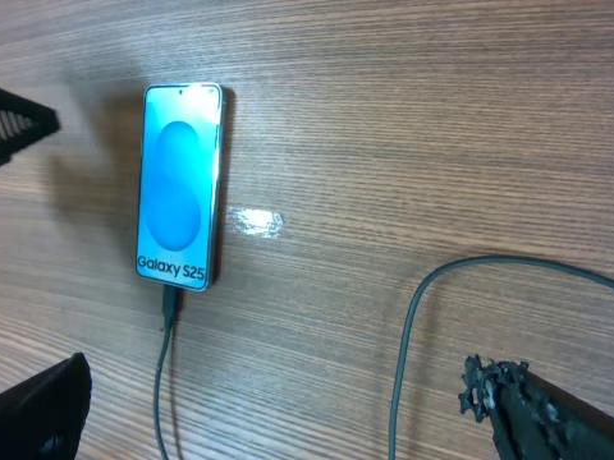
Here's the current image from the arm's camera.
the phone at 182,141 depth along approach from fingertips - 22.4 cm
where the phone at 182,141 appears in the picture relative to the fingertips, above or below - above
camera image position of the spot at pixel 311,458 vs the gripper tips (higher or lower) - lower
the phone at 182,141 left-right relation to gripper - left
